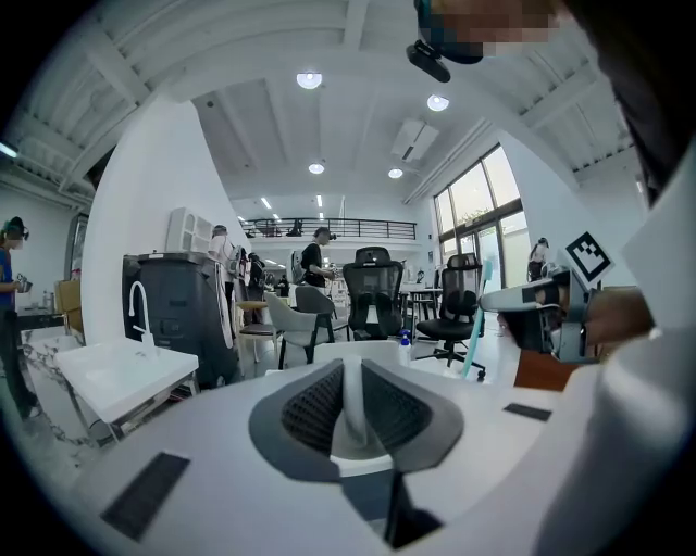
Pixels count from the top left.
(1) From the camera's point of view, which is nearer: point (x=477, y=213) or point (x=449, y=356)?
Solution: point (x=449, y=356)
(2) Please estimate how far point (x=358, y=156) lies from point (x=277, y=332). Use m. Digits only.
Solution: 6.28
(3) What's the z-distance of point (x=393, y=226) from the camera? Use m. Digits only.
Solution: 6.26
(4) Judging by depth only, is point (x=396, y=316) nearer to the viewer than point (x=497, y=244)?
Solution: yes
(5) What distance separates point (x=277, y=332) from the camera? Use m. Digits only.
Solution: 1.33
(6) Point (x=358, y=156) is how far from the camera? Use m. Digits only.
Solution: 5.16
